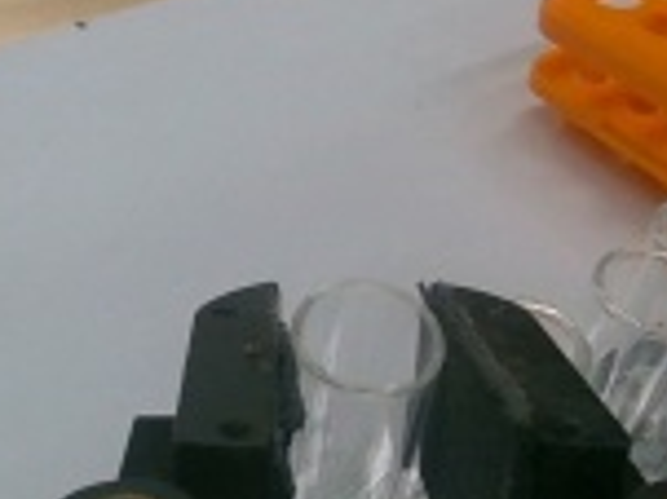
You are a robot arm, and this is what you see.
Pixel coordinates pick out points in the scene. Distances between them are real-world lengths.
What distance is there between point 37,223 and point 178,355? 0.074 m
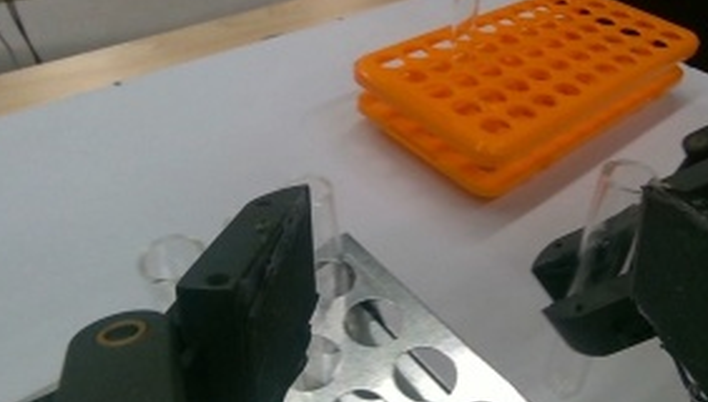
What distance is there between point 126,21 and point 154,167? 1.968 m
